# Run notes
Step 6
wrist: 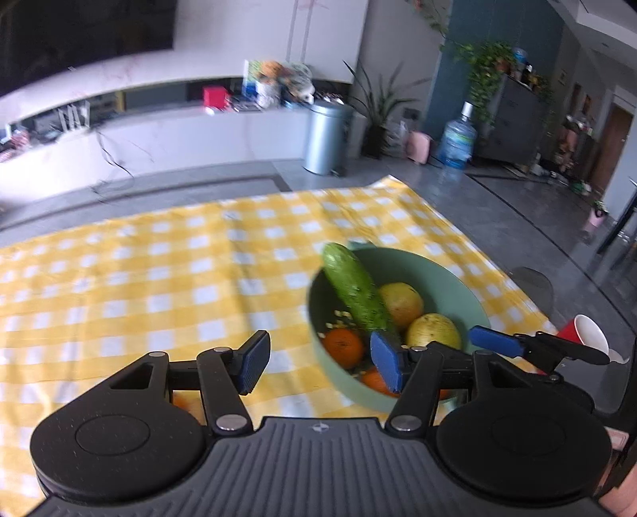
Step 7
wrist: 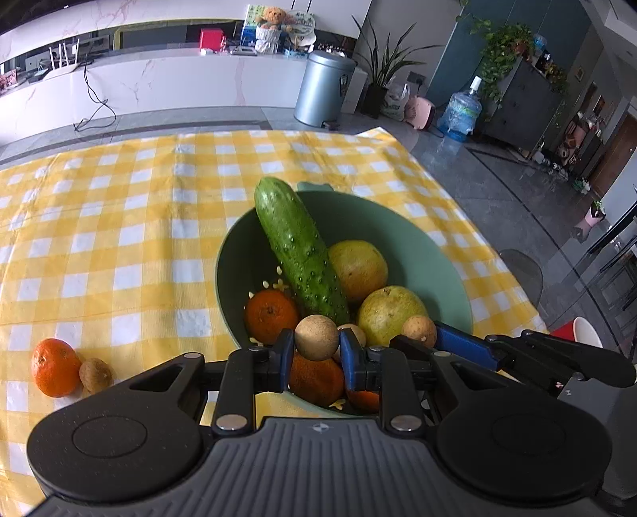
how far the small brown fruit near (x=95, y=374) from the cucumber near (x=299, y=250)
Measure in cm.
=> 18.2 cm.
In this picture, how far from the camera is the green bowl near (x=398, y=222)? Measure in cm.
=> 27.1 cm.
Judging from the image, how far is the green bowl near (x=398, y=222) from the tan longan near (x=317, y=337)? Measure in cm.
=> 17.3 cm.
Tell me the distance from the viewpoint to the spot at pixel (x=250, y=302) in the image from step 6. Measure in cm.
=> 35.6 cm.
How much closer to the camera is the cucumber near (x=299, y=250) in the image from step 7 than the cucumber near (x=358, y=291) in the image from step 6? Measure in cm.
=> 7.3 cm.
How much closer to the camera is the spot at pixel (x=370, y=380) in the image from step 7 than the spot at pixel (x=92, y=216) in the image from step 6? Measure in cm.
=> 97.1 cm.
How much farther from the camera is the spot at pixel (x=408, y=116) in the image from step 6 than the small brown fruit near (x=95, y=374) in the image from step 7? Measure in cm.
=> 198.9 cm.
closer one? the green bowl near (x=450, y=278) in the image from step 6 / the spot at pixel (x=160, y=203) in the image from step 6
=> The green bowl near (x=450, y=278) in the image from step 6.
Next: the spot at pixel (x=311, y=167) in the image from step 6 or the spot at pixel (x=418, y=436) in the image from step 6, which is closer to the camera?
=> The spot at pixel (x=418, y=436) in the image from step 6.
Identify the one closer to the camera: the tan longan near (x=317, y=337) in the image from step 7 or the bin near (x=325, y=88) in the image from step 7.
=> The tan longan.
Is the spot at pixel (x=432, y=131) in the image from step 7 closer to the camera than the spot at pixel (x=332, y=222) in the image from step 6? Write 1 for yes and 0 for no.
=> 0
